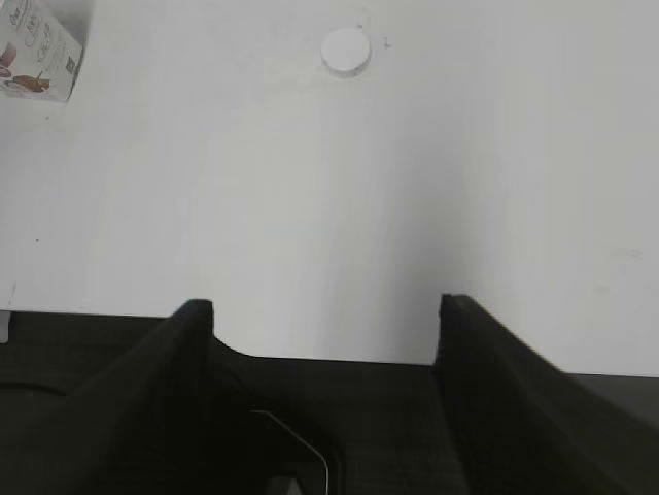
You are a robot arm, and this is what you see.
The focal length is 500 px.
cap visible = Yes
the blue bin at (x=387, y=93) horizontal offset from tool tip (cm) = Not in view
